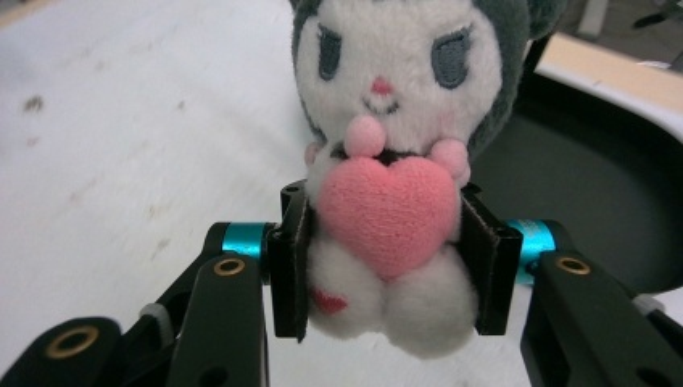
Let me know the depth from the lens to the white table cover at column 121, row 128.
32.2 cm

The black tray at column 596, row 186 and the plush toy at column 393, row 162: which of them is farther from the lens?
The black tray

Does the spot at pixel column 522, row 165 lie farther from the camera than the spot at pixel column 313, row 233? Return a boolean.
True

